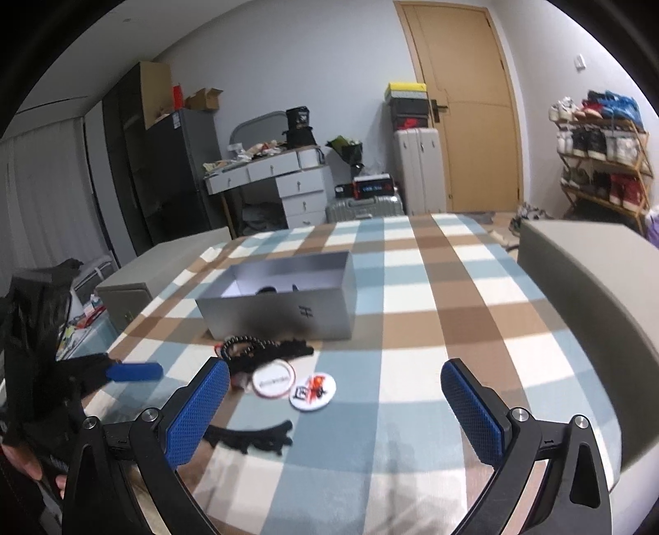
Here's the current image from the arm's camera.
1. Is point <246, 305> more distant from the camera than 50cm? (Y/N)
N.
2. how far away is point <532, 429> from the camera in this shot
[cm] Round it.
5cm.
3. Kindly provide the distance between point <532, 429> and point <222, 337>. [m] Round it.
0.31m.
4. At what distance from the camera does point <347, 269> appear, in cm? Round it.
28cm.
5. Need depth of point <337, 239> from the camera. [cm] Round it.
56cm.
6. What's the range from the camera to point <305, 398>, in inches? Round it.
8in.
